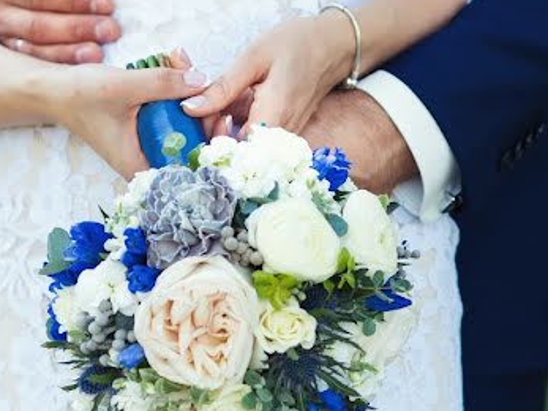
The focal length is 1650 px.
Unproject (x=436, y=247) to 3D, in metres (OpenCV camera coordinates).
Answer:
(0.20, 0.05, 2.06)

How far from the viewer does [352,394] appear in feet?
5.60

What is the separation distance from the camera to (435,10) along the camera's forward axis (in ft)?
6.66

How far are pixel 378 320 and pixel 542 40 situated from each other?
1.56 ft

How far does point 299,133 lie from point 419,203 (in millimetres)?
203

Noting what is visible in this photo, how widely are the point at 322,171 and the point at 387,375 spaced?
395 millimetres

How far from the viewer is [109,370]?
5.58 feet

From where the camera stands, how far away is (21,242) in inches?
80.9

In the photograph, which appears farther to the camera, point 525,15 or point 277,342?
point 525,15

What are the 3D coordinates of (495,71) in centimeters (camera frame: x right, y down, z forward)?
(27, -16, 198)

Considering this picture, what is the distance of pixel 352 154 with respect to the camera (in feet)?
6.30

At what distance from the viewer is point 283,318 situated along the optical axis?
1.63 metres

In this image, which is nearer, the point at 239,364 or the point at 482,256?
the point at 239,364

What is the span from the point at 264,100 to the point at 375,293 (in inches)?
11.2

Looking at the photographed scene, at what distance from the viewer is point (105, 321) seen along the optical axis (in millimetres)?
1649

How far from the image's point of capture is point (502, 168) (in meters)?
2.05

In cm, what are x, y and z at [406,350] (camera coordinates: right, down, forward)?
(16, 18, 201)

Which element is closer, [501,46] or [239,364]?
[239,364]

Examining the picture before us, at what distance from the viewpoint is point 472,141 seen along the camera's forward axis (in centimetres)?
197

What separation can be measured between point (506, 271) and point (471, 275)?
5 cm

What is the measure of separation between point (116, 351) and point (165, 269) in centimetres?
9
